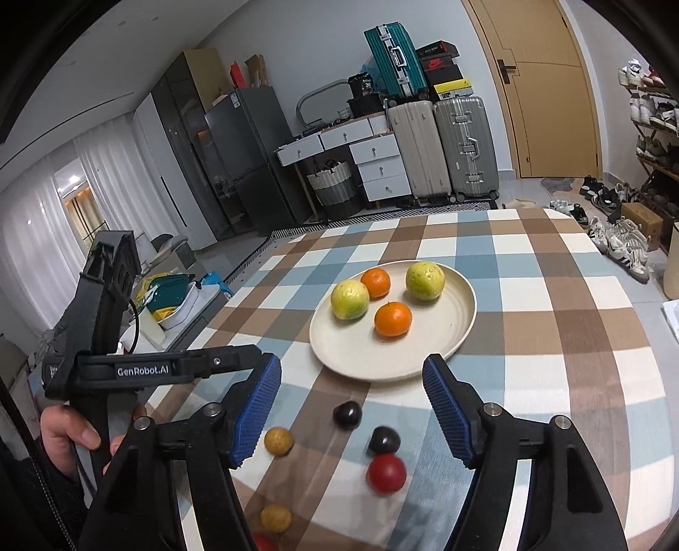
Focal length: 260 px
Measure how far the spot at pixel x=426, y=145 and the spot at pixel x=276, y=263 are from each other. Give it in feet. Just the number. 4.8
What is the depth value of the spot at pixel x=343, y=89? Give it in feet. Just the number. 5.6
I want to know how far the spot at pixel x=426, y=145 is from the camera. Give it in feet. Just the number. 4.9
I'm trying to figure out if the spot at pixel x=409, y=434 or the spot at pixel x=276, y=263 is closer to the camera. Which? spot at pixel x=409, y=434
